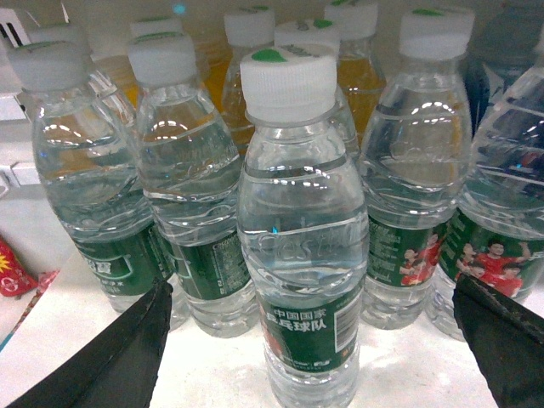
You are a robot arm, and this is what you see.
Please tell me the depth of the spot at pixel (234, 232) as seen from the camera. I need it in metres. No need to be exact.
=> Roughly 0.21 metres from the viewpoint.
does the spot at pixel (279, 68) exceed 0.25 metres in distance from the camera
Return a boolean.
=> false
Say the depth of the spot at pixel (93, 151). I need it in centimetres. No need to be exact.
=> I'd estimate 19 centimetres.
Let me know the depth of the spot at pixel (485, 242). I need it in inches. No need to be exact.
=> Its depth is about 8 inches.
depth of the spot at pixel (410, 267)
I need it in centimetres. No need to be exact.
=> The camera is 22 centimetres from the spot at pixel (410, 267).
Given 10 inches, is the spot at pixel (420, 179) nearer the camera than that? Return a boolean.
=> true
